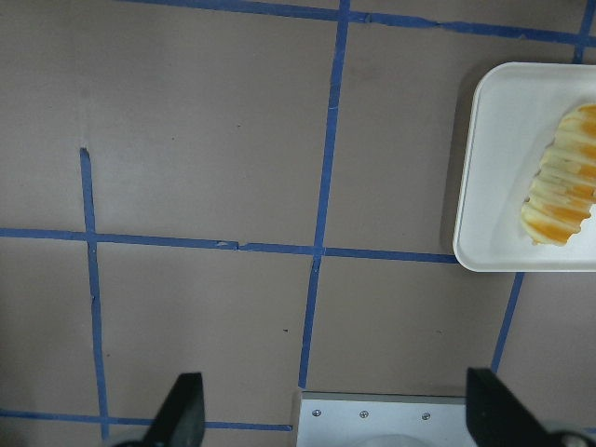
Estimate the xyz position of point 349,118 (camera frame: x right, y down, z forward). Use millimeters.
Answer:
(50, -106, 437)

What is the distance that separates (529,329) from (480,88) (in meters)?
0.298

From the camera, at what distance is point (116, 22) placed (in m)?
0.399

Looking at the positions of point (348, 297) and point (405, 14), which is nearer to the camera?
point (405, 14)

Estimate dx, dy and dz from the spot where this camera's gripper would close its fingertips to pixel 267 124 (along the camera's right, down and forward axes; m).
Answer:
(-0.044, -0.157, 0.275)

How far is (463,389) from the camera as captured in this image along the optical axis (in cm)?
55.1

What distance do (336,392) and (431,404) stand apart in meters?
0.122

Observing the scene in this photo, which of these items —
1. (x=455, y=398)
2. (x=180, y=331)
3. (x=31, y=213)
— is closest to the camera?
(x=31, y=213)

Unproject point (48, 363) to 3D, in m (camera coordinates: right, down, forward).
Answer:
(-0.299, 0.167, 0.514)

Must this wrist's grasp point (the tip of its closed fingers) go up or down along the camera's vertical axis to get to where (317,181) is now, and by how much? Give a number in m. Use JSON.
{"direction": "up", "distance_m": 0.102}

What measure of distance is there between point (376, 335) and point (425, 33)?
13.21 inches

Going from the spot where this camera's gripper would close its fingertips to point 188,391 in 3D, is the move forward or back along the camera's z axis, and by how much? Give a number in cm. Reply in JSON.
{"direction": "back", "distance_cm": 3.0}

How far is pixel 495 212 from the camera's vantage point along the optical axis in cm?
47.4

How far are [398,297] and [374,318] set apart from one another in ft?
0.124

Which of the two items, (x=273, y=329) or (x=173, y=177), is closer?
(x=173, y=177)

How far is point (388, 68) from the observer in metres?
0.423

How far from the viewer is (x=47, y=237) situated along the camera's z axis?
0.464 metres

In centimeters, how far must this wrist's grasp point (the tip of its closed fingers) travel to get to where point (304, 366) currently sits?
38.8

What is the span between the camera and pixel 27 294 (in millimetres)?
484

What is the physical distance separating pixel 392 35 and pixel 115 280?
1.274 ft

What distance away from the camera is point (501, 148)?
17.79 inches

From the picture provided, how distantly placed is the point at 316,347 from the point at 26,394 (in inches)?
14.16

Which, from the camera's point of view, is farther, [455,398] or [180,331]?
[455,398]

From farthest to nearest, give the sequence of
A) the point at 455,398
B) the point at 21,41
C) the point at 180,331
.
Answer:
the point at 455,398 > the point at 180,331 > the point at 21,41

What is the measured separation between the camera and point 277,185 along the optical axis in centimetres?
45.6

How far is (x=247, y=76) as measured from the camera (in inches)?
16.53

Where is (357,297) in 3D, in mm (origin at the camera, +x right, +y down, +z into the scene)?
(66, 86, 502)
